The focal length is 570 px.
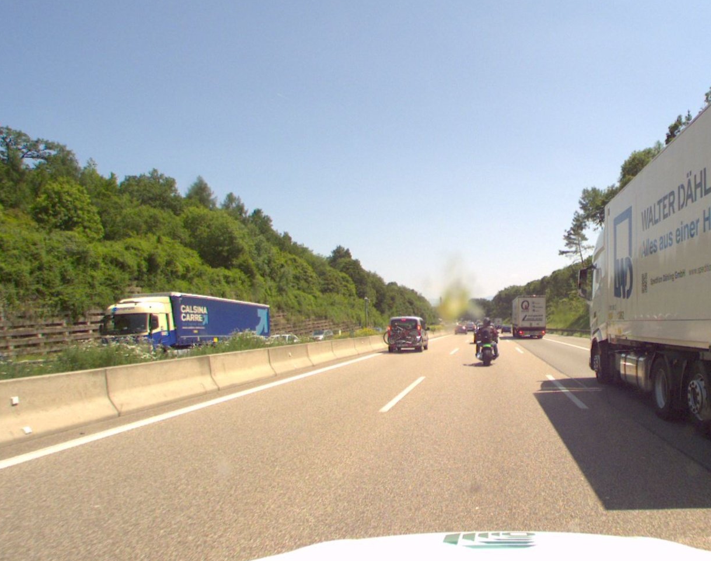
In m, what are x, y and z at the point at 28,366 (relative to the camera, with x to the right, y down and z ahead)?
(-4.85, 1.37, 10.09)

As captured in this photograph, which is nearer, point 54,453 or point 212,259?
point 54,453

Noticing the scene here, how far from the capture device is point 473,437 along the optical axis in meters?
7.09

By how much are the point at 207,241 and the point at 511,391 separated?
71.2 metres

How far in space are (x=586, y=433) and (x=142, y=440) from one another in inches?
234

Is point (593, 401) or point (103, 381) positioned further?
point (103, 381)

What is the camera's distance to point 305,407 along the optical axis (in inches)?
420

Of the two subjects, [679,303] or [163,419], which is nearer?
[679,303]

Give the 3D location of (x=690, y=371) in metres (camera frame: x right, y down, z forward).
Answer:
(4.40, 1.17, 6.62)

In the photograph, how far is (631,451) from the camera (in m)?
5.74

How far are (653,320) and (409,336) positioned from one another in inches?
789

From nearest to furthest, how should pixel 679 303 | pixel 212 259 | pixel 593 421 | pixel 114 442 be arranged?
1. pixel 679 303
2. pixel 593 421
3. pixel 114 442
4. pixel 212 259

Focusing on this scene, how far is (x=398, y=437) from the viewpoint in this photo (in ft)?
24.3

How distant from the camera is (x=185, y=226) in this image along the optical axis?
81744mm

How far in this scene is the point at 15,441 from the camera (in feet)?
27.8

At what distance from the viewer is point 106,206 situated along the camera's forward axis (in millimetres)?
87894

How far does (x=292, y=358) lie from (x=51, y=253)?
106 ft

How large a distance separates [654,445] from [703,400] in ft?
3.15

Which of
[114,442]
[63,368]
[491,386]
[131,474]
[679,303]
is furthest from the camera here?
[491,386]

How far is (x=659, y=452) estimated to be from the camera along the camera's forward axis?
5.65 metres

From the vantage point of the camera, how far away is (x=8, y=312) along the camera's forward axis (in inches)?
1593

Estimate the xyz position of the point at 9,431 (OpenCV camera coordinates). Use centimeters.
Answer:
(-432, 197, 846)

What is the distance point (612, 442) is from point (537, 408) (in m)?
2.82
